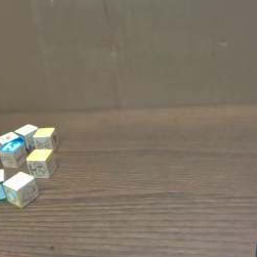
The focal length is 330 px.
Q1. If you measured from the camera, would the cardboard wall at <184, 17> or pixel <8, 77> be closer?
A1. The nearer one is the cardboard wall at <184, 17>.

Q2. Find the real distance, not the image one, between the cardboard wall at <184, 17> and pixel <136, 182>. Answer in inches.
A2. Estimated: 11.6 inches.

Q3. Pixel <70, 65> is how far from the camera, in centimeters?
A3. Looks like 64.2 centimeters.

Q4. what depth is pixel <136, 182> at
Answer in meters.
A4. Its depth is about 0.433 meters.

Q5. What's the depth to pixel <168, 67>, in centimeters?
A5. Its depth is about 60.2 centimeters.

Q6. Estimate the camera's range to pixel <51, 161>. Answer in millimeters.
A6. 472 millimeters or so.

